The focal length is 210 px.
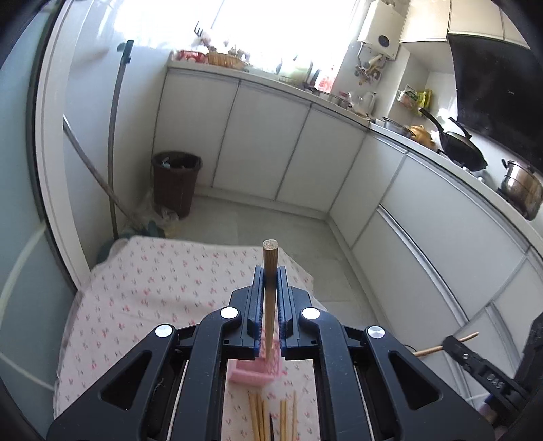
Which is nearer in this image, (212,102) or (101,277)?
(101,277)

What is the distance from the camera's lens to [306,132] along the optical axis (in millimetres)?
1081

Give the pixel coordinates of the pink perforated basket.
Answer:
(255, 371)

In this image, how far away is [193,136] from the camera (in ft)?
3.29

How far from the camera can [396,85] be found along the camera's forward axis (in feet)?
3.74

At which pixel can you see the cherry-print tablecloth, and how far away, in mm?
[142, 299], 367 mm

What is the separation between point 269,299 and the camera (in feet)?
0.38

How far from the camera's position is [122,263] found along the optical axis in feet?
1.37

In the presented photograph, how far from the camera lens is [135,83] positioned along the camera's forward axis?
540 millimetres

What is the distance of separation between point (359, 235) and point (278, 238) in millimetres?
455

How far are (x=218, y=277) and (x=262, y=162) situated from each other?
82.1 cm

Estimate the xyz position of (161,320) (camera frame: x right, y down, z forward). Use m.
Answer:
(-0.224, 0.201, 0.348)

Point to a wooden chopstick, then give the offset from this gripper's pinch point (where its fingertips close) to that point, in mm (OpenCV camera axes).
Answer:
(270,267), offset (0, -10, -19)

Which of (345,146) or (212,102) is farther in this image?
(345,146)

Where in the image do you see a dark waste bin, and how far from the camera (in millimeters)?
(175, 183), 860 millimeters

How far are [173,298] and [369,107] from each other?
5.764 feet

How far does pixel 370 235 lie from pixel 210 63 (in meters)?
1.25

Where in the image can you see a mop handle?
(112, 145)

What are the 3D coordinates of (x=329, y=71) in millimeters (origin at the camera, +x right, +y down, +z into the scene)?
(467, -1220, 1330)

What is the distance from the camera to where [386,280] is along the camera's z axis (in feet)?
2.72

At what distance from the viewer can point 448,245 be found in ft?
1.80

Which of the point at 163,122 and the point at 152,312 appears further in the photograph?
the point at 163,122
